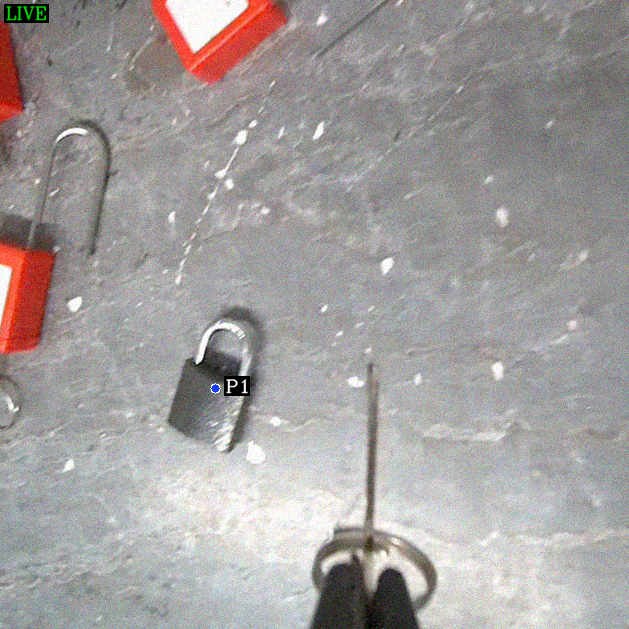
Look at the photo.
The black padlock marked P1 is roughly 3.2 cm across.
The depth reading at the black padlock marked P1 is 27.9 cm.
